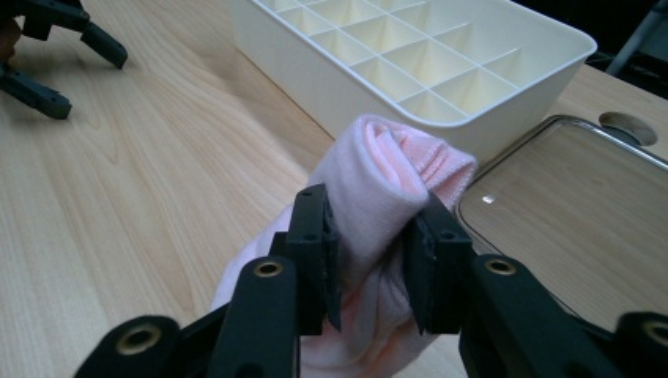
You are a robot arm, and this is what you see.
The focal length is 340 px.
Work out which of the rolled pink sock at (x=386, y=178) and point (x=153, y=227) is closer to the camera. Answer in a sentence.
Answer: For the rolled pink sock at (x=386, y=178) versus point (x=153, y=227), closer to the camera is the rolled pink sock at (x=386, y=178).
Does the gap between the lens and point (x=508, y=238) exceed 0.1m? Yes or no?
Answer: yes
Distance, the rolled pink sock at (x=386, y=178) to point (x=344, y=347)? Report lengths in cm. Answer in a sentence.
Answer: Measured point to point, the rolled pink sock at (x=386, y=178) and point (x=344, y=347) are 4.9cm apart.
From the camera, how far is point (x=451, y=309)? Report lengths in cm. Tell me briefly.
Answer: Point (x=451, y=309) lies at roughly 7.6cm from the camera.
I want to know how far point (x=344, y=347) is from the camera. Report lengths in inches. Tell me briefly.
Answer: Point (x=344, y=347) lies at roughly 3.7in from the camera.
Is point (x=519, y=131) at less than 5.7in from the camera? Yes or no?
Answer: no
